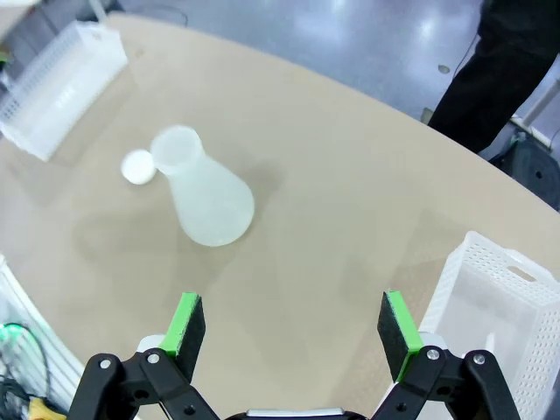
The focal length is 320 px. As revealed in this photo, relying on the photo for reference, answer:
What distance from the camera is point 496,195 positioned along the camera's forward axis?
0.412 m

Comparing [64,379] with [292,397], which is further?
[64,379]

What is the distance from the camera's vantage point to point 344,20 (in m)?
1.779

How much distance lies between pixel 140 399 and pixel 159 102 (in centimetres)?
51.5

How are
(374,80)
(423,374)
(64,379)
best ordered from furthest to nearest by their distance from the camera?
1. (374,80)
2. (64,379)
3. (423,374)

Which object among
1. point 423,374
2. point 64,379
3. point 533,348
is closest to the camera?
point 423,374

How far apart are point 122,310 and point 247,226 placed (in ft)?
0.700

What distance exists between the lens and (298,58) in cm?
167.1

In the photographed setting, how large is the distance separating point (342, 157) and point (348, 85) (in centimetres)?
131.9

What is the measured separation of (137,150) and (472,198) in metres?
0.524

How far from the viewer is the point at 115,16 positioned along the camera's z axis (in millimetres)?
627

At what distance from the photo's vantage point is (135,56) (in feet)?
1.821

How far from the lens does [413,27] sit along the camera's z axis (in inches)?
68.70

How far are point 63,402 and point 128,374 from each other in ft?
2.115

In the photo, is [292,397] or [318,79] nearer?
[292,397]

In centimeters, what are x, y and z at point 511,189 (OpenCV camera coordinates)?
(36.5, -4.1, 41.4)

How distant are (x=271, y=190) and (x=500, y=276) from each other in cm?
34.0

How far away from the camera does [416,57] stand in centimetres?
164.1

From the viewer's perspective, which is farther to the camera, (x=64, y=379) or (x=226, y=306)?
(x=64, y=379)

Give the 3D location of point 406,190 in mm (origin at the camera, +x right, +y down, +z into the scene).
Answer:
(174, -35, 422)

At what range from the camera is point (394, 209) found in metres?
0.414

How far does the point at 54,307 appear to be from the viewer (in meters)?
0.395

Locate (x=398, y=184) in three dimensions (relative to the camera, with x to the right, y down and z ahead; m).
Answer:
(0.163, -0.044, 0.426)
